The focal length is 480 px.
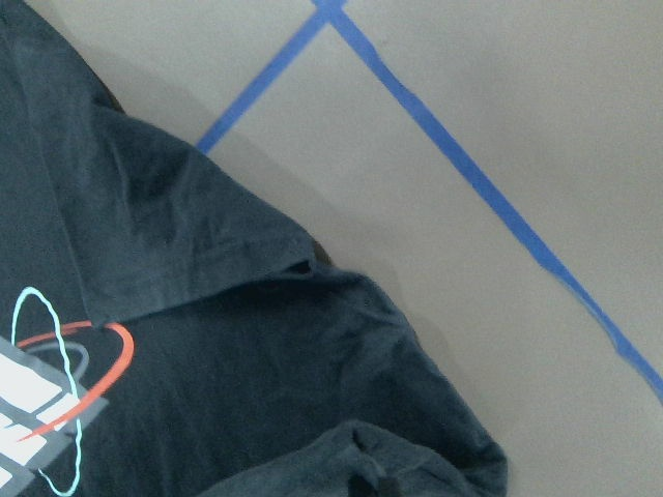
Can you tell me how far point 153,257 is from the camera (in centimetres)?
31.9

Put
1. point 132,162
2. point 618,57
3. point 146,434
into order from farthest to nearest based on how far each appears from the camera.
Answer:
point 146,434
point 132,162
point 618,57

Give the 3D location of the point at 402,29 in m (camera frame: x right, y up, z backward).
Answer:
(0.040, 0.126, -0.277)

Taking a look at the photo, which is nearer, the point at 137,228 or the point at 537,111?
the point at 537,111

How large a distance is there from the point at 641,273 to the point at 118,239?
0.32m

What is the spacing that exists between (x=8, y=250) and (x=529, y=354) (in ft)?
1.23

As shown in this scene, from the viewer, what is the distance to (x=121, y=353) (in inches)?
13.60

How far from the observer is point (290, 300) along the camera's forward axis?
311 millimetres

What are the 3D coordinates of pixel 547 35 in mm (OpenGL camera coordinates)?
(117, 115, -261)

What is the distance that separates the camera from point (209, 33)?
30.5 centimetres

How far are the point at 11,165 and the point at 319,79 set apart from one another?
0.759 feet

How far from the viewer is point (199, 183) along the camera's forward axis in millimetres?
309

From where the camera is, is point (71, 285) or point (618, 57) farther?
point (71, 285)

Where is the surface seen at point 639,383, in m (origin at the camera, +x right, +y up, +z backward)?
(0.176, -0.078, -0.273)

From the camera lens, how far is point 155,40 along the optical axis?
0.31 meters

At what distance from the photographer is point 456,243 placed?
28.6cm

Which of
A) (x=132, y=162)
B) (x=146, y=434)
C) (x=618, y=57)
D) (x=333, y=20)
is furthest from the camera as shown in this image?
(x=146, y=434)

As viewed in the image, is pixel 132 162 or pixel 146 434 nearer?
pixel 132 162

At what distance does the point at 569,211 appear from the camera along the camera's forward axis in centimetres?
26.9

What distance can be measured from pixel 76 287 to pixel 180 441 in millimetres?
134

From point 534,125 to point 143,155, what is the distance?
23.7 centimetres

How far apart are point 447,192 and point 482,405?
133mm

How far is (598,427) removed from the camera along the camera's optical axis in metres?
0.28
